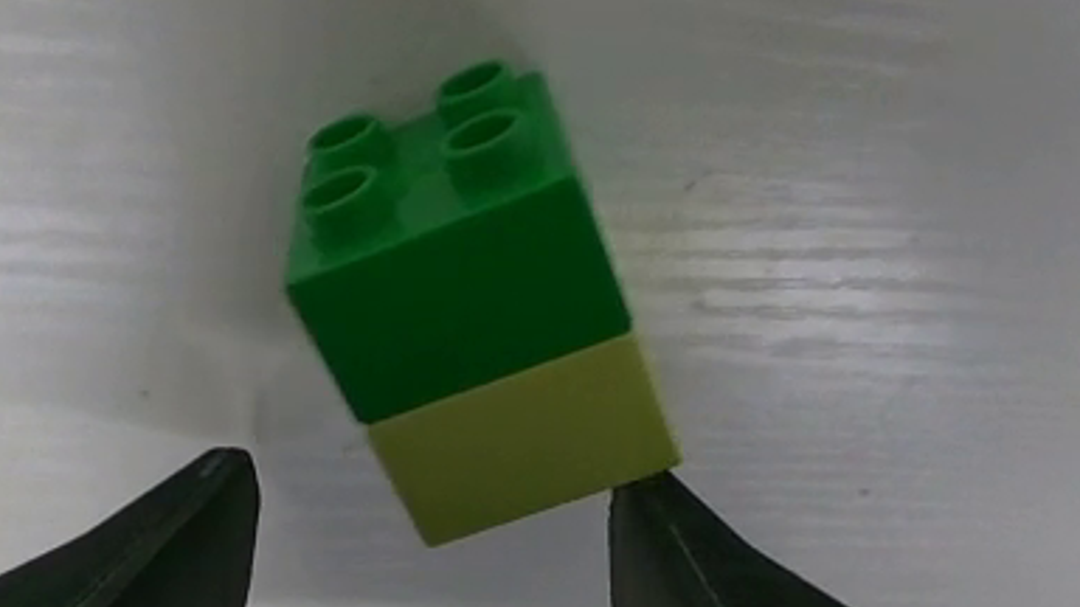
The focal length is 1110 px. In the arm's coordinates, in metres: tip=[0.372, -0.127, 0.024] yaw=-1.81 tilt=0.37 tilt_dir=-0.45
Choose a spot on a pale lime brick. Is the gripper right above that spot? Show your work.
Pale lime brick: at (527, 442)
Going straight down, the gripper lands at: (410, 436)
Offset right in the image: about 0.011 m
Offset up in the image: about 0.022 m
Image right, in the arm's axes = (cos(yaw), sin(yaw)) = (cos(-1.81), sin(-1.81)) = (-0.237, -0.972)
Image up, in the arm's axes = (-sin(yaw), cos(yaw)) = (0.972, -0.237)
Move = offset right * image right + offset up * image up = 0.011 * (-0.237, -0.972) + 0.022 * (0.972, -0.237) = (0.019, -0.016) m
New position = tip + move = (0.372, -0.127) + (0.019, -0.016) = (0.391, -0.143) m
Distance to move = sqrt(0.019^2 + (-0.016)^2) = 0.025 m
Lined up (within 0.02 m)? 0.025 >= 0.02, so no
